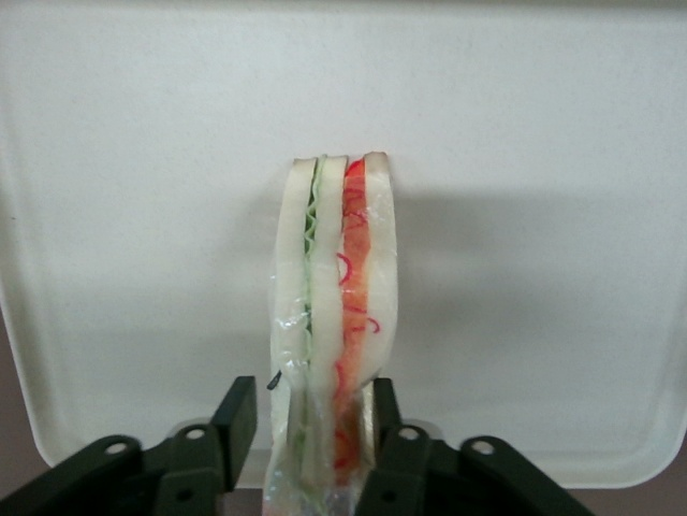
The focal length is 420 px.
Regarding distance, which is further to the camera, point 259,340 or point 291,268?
point 259,340

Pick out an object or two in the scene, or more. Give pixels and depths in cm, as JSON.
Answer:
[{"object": "cream tray", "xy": [129, 214], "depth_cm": 21.1}, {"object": "sandwich", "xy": [333, 278], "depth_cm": 15.7}]

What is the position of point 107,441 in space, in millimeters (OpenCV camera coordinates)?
(-63, 47, 109)

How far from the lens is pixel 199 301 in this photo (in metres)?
0.23

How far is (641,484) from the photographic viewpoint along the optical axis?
0.867 feet

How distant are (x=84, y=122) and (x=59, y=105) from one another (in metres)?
0.01

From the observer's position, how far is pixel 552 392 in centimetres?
24.4

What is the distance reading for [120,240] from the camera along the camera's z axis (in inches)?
8.45

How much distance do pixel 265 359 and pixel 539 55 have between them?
0.21 metres

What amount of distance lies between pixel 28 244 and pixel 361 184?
0.18 metres

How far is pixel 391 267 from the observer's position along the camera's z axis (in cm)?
15.8

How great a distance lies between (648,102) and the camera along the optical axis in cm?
19.6

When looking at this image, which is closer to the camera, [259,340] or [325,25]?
[325,25]

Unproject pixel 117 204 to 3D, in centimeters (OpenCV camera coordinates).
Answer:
(-11.5, -3.0, 20.9)

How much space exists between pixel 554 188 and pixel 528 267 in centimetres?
4.2

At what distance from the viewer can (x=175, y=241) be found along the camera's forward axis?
0.705ft

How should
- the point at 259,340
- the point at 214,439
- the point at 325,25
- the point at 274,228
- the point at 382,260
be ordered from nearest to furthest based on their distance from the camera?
the point at 214,439 → the point at 382,260 → the point at 325,25 → the point at 274,228 → the point at 259,340

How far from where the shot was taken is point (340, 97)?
194 millimetres
